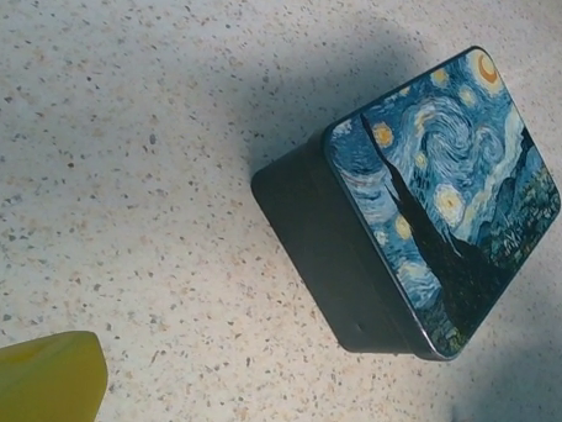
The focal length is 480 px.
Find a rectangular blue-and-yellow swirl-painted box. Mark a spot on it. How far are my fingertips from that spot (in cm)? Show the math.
Where the fingertips would meet: pixel (339, 358), depth ≈ 9.3 cm
Rectangular blue-and-yellow swirl-painted box: pixel (408, 212), depth ≈ 23.9 cm
Ahead = object depth − fingertip depth = 23.9 − 9.3 = 14.6 cm
Right of the fingertips ≈ 3.6 cm
Down from the fingertips ≈ -1.9 cm
Straight-line distance = √(ahead² + right² + down²) = √(14.6² + 3.6² + (-1.9)²) = 15.2 cm
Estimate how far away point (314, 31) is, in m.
0.338
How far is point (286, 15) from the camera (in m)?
0.326
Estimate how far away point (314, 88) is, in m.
0.324
